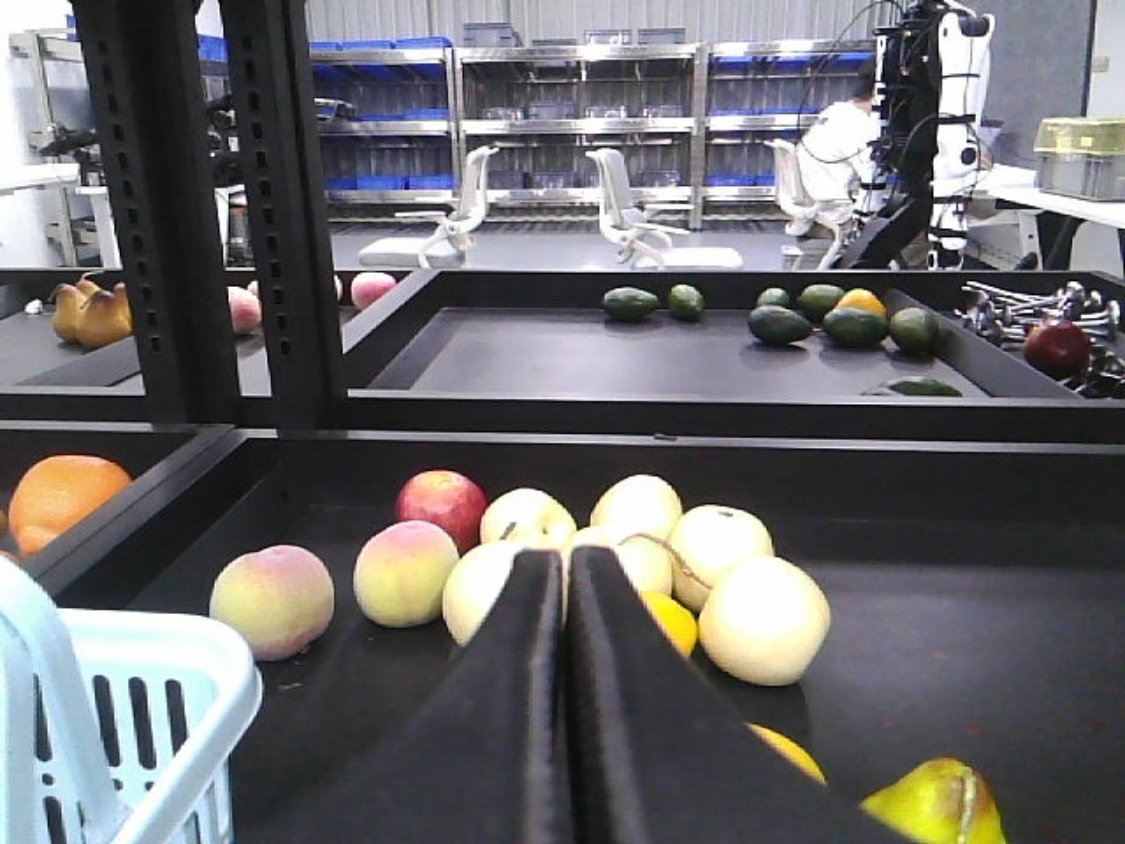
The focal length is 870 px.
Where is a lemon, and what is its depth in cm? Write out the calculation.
Position in the image: (681, 619)
Edge pixels: (654, 591), (694, 645)
Size in the image = √((694 − 654)² + (645 − 591)²) = 67 px
Real size ≈ 4.1 cm
Depth = focal length × real size / size in the image = 870 × 4.1 / 67 = 53.2 cm
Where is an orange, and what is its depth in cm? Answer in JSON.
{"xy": [64, 487], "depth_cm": 69.4}
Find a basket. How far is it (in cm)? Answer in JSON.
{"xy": [127, 707], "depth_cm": 37.6}
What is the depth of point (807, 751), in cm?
50.4
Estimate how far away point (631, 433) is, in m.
0.89
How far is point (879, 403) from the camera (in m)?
0.86
